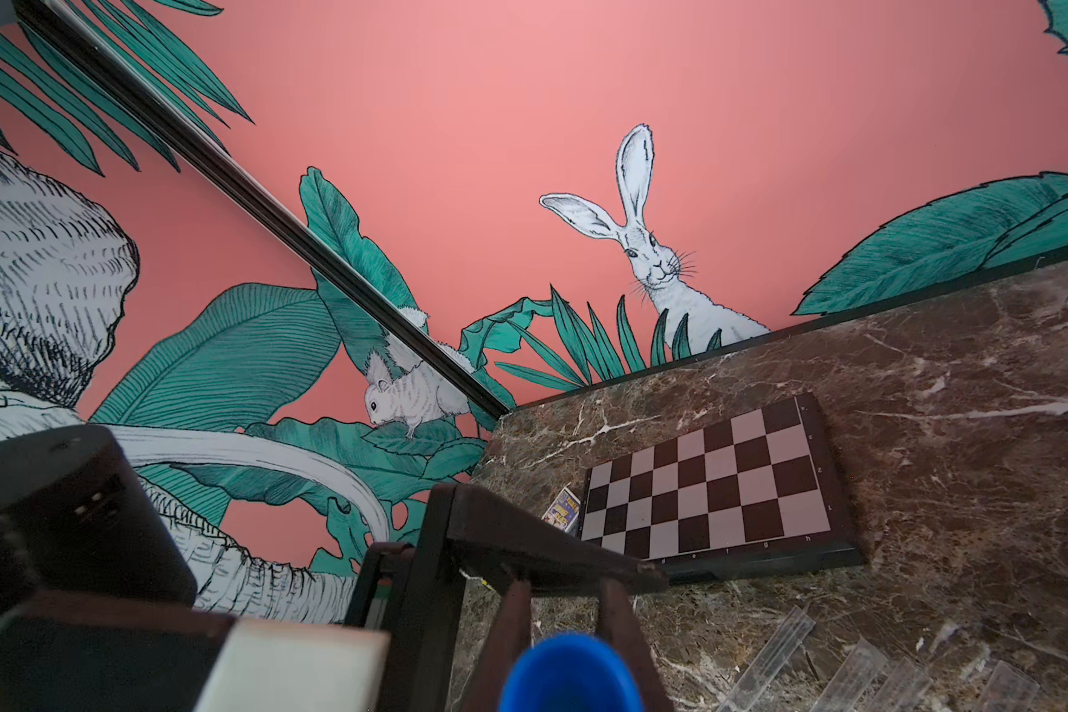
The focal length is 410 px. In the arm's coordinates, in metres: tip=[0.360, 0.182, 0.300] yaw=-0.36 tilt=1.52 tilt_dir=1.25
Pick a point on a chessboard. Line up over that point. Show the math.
Chessboard: at (720, 486)
Where the gripper would land: below the picture
Gap right in the picture ≈ -0.015 m
Gap up in the picture ≈ 0.226 m
Picture right, in the arm's axes = (cos(yaw), sin(yaw)) = (cos(-0.36), sin(-0.36)) = (0.936, -0.352)
Picture up, in the arm's axes = (-sin(yaw), cos(yaw)) = (0.352, 0.936)
Move = gap right · picture right + gap up · picture up = -0.015 · (0.936, -0.352) + 0.226 · (0.352, 0.936) = (0.066, 0.217) m
New position = tip + move = (0.360, 0.182) + (0.066, 0.217) = (0.426, 0.399) m
Distance to move = √(0.066² + 0.217²) = 0.227 m
Lined up before moving (within 0.02 m)? 0.227 ≥ 0.02, so no
